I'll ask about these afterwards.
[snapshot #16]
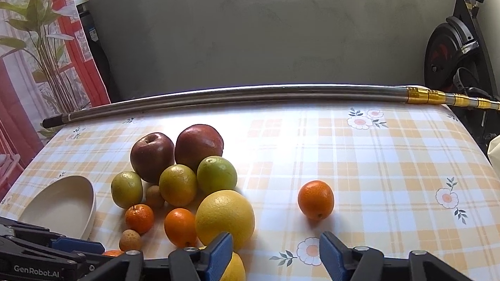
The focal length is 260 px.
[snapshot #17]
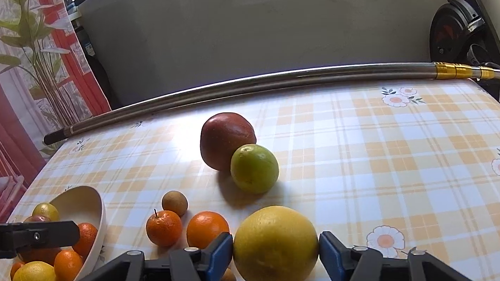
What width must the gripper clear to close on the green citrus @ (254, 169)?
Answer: 45 mm
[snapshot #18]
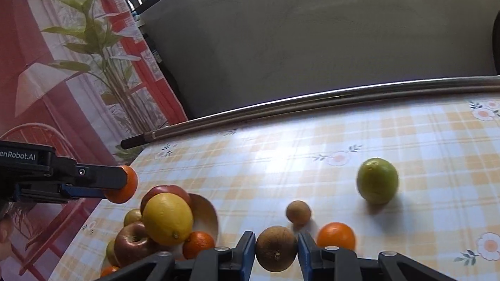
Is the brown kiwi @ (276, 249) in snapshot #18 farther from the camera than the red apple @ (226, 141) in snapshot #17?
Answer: no
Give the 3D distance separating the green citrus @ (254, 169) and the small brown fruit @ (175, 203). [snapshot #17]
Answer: 87 mm
